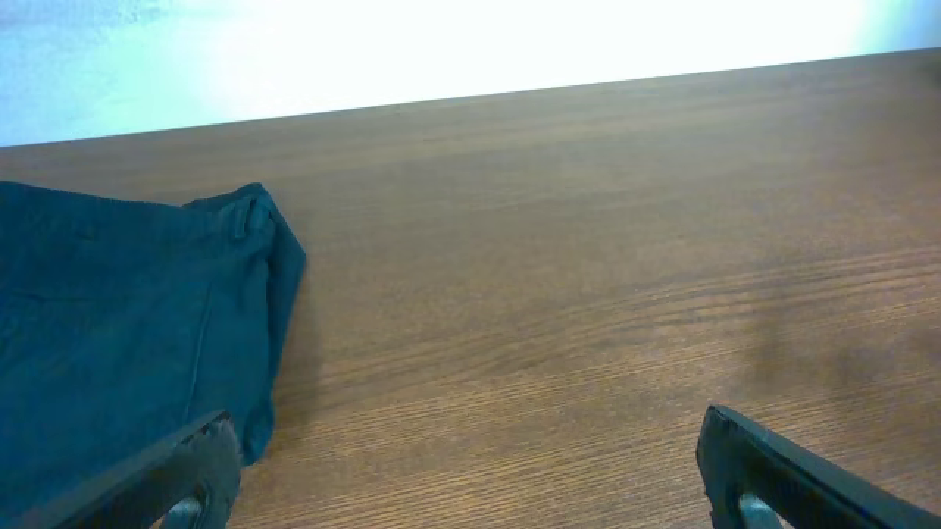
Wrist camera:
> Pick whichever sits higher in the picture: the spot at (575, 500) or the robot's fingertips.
the robot's fingertips
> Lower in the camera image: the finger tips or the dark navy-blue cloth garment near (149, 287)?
the finger tips
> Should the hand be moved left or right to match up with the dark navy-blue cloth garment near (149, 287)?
left
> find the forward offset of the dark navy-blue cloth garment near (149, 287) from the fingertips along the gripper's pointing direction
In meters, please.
0.183 meters
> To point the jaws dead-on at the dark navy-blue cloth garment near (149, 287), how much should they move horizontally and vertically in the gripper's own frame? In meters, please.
0.197 meters to the left / 0.067 meters down
